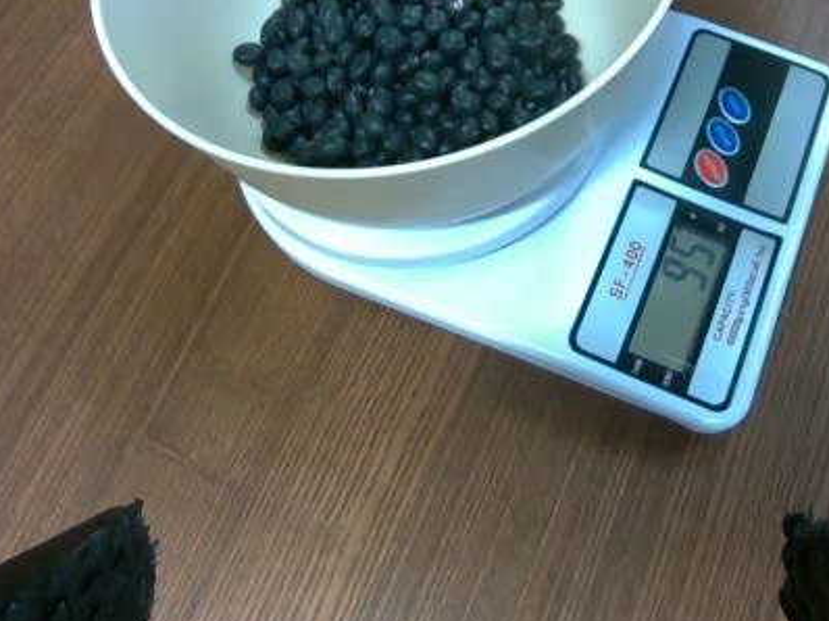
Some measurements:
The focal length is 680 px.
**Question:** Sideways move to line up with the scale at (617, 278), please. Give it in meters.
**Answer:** My estimate is 0.046 m right.

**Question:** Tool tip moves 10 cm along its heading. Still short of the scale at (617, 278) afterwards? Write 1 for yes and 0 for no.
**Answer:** 1

